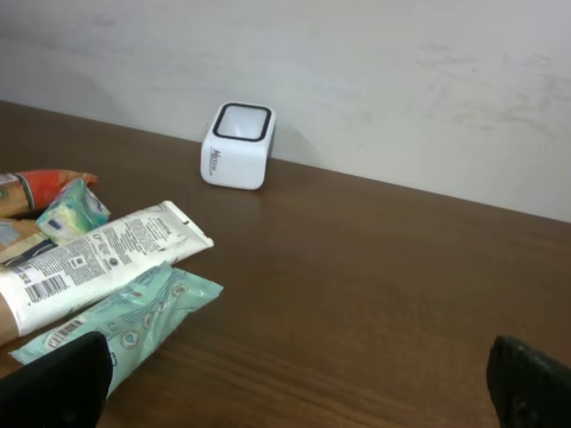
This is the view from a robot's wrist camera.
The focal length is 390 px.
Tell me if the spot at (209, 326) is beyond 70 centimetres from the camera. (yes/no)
no
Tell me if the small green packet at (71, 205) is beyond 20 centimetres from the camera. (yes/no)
yes
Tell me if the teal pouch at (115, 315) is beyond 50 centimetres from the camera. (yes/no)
no
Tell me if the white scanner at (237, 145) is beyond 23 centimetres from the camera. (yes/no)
yes
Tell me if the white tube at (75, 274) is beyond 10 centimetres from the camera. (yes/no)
yes
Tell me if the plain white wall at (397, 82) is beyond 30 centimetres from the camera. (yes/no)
yes
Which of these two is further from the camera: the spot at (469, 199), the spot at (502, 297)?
the spot at (469, 199)
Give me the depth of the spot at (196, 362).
approximately 29.3 centimetres
